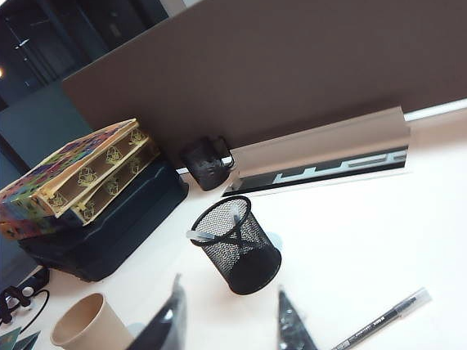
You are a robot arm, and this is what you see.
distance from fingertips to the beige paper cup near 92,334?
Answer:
About 0.422 meters.
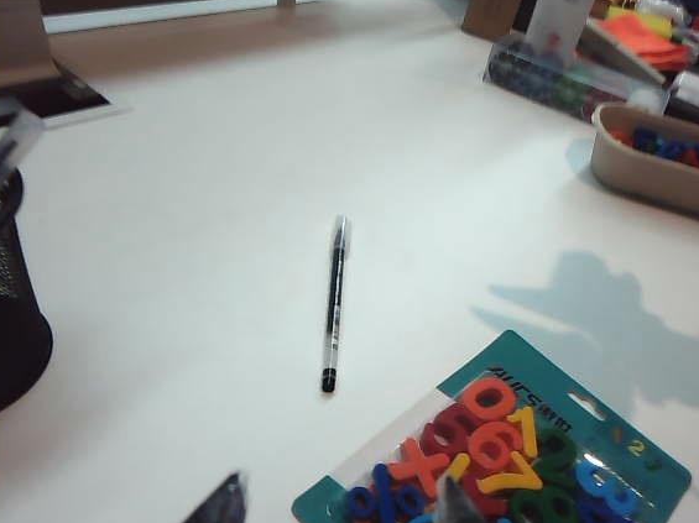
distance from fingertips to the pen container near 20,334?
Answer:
About 0.241 meters.
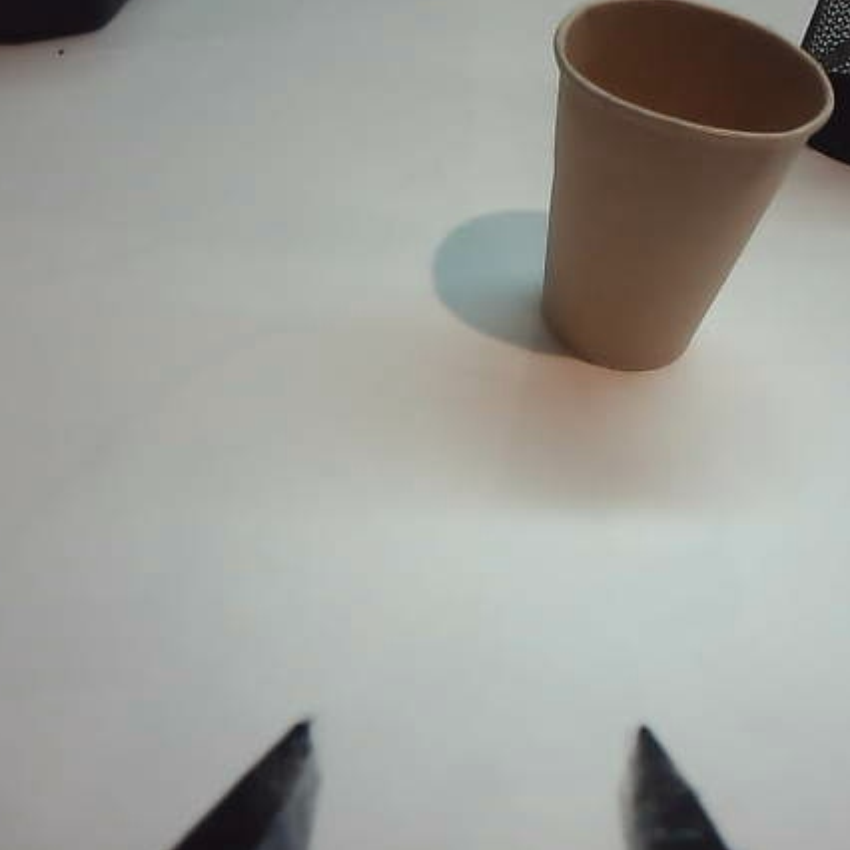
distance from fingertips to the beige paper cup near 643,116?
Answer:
About 0.167 meters.
